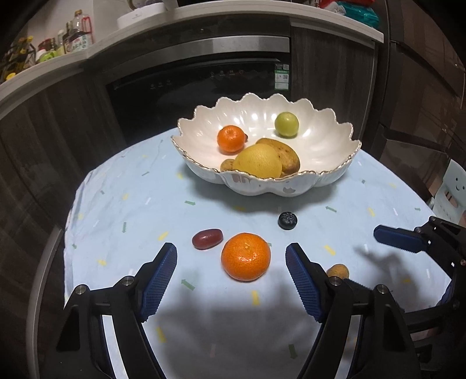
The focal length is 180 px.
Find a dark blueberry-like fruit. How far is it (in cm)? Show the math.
Pixel: (287, 220)
Opposite edges: (287, 211), (287, 230)
Span in pixels = 230 − 211 = 19 px
Real span ≈ 2.1 cm
Depth = focal length × real span ÷ span in pixels = 180 × 2.1 ÷ 19 = 19.9 cm
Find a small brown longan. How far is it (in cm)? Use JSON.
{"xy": [337, 271], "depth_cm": 13.4}
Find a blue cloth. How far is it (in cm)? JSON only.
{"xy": [131, 204], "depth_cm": 23.9}
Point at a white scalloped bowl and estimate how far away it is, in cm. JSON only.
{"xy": [320, 152], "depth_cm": 27.1}
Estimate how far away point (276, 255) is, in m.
0.174
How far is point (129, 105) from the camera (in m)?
0.469
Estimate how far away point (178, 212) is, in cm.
22.4
